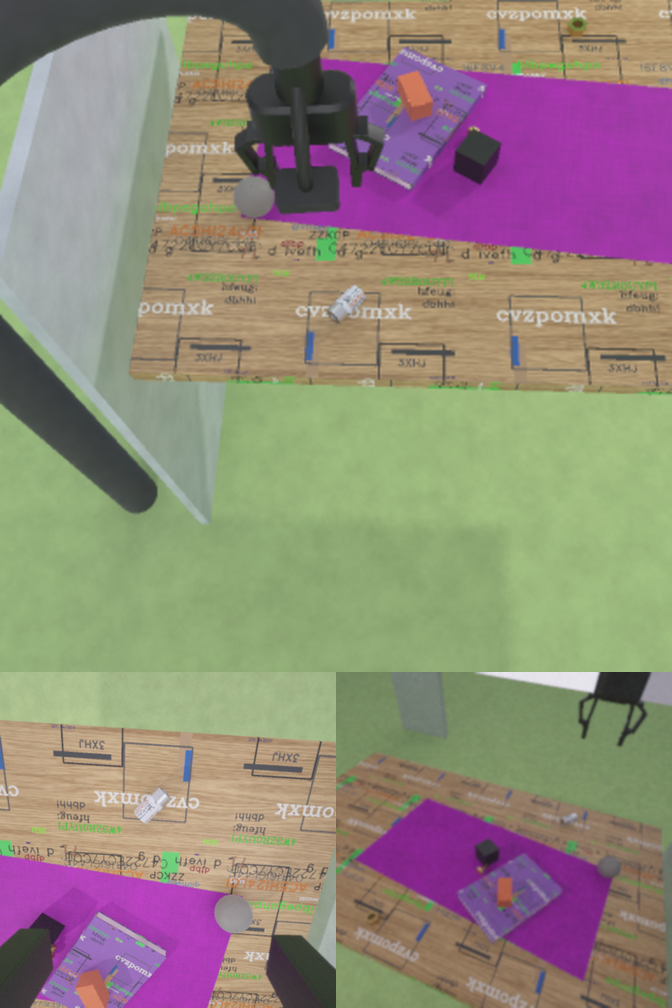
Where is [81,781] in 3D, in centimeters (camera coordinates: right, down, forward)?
(-12.4, -8.4, 33.0)

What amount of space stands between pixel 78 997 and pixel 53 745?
443 millimetres

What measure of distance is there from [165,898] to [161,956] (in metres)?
0.107

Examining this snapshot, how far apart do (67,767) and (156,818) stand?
14.5 cm

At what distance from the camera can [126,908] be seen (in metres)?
0.392

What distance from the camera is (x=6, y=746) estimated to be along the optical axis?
1.034ft

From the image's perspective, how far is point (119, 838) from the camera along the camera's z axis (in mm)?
355

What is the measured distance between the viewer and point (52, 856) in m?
0.364

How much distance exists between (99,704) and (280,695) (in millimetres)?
822

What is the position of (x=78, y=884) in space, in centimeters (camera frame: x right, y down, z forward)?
(-14.8, 7.4, 37.8)

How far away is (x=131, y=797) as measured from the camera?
33.6 centimetres

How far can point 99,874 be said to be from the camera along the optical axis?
0.373 m

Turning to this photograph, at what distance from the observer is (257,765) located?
0.324m

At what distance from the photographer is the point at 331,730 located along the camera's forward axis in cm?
109.8

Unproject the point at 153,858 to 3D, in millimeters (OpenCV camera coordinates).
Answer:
(-23, 29, 365)

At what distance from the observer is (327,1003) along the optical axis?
0.054 metres

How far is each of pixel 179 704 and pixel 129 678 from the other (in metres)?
0.250
